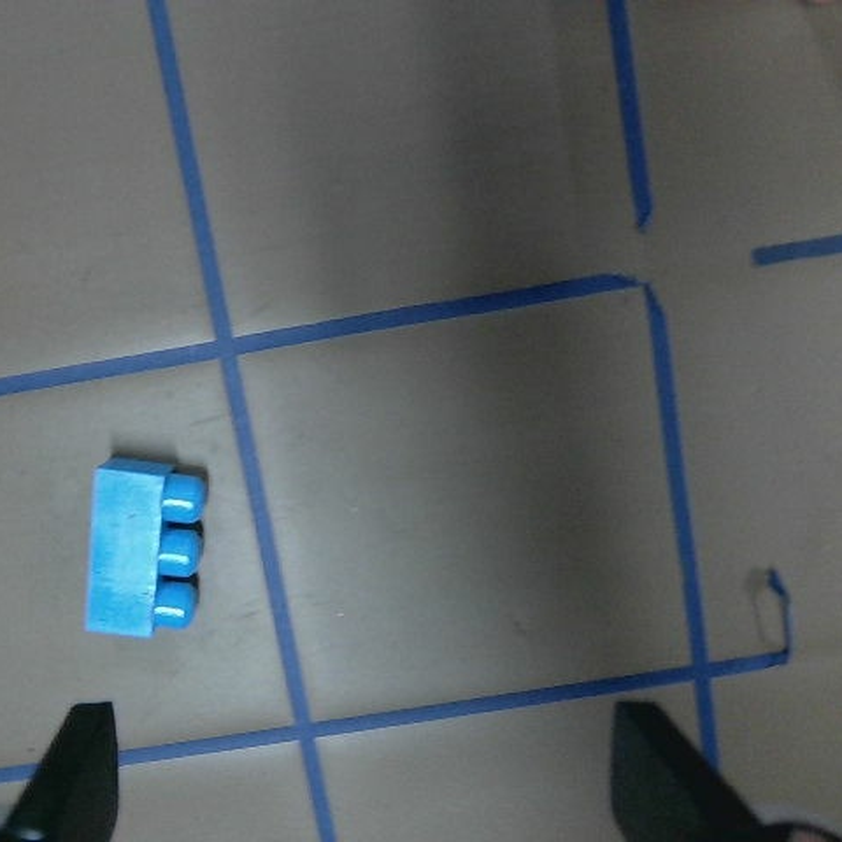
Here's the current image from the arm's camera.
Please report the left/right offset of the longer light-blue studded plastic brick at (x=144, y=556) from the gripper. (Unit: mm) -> 100 mm left
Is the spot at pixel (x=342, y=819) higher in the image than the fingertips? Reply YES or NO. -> NO
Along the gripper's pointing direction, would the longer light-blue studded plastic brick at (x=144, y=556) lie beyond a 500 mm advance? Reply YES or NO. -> NO
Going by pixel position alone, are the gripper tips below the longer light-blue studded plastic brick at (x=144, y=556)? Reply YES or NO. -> YES
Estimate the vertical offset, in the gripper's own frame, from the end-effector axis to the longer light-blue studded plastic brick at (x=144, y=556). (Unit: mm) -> 44 mm down
